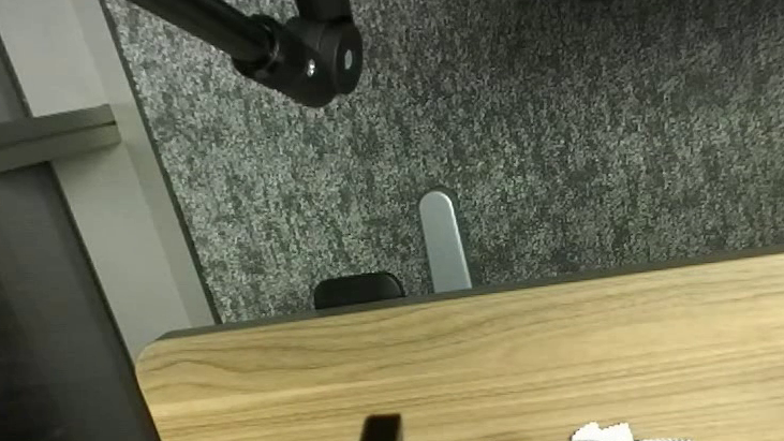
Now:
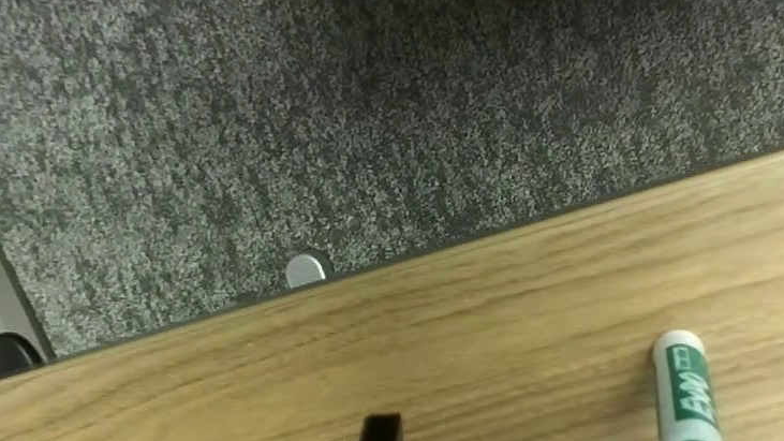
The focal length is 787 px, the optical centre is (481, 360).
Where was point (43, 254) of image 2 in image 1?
[197, 165]
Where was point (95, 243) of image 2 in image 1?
[247, 160]
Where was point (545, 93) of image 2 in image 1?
[670, 74]
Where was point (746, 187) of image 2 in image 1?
out of view
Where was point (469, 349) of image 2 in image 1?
[736, 321]
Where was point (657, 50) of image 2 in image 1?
[774, 49]
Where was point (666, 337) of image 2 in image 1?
out of view
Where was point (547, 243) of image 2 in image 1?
out of view
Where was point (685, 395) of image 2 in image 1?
out of view
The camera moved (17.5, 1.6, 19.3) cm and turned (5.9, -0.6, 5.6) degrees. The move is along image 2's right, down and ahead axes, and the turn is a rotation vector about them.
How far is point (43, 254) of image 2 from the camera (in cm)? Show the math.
In image 1: (197, 165)
Lens distortion: small
With the camera's turn undone = (197, 165) rotated by (-5.9, 0.6, -5.6) degrees = (198, 277)
Parallax in x = 198 - 43 = 155 px
Pixels from centre = 198 - 481 = -283 px
Depth = (focal length * move right - pixels from centre * move ahead) / parallax = (787 * 17.5 - (-283) * 19.3) / 155 = (13772.5 - (-5461.9)) / 155 = 19234.4 / 155 = 124.1 cm
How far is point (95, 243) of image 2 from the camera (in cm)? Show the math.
In image 1: (247, 160)
Lens distortion: small
With the camera's turn undone = (247, 160) rotated by (-5.9, 0.6, -5.6) degrees = (246, 267)
Parallax in x = 246 - 95 = 151 px
Pixels from centre = 246 - 481 = -235 px
Depth = (focal length * move right - pixels from centre * move ahead) / parallax = (787 * 17.5 - (-235) * 19.3) / 151 = (13772.5 - (-4535.5)) / 151 = 18308 / 151 = 121.2 cm
